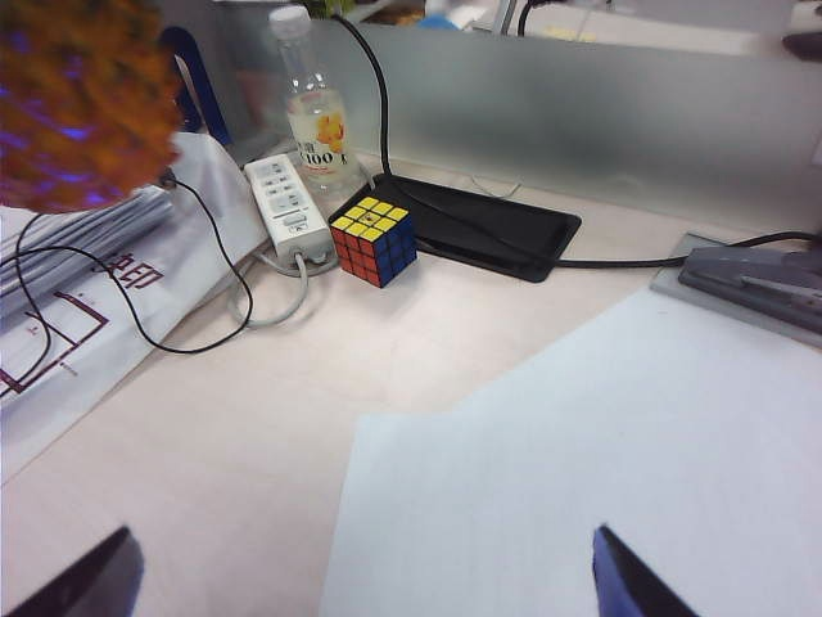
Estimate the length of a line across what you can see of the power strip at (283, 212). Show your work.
Physical size ~ 5.7 cm
Edge pixels: (263, 220), (314, 202)
Apparent size = sqrt((314 - 263)**2 + (220 - 202)**2) = 54 px
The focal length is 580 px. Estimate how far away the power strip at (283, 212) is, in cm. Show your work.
Depth = focal length * physical size / apparent size = 580 * 5.7 / 54 = 61.2 cm
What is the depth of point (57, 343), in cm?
53.5
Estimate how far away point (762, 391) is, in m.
0.443
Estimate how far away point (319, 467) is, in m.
0.443
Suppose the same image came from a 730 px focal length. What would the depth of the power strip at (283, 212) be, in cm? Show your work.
Depth = focal length * physical size / apparent size = 730 * 5.7 / 54 = 77.1 cm
